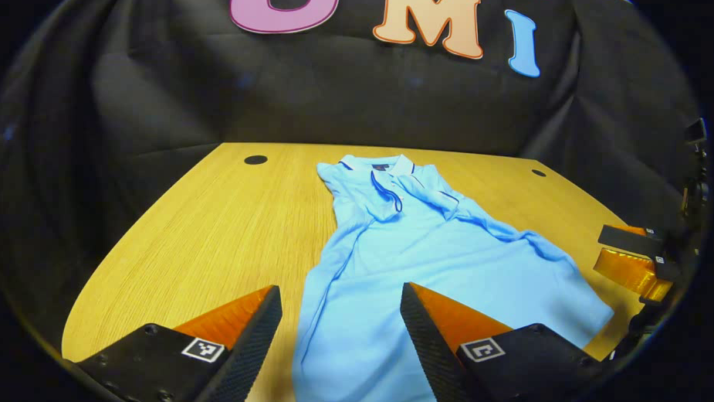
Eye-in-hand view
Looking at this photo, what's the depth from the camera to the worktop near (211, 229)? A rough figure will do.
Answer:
About 29 centimeters.
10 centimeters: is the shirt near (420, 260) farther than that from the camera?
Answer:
yes
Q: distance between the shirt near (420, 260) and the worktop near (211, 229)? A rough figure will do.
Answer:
Looks like 27 centimeters.
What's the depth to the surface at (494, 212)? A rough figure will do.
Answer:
About 41 centimeters from the camera.
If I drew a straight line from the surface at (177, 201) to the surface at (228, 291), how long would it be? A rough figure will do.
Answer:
23 centimeters
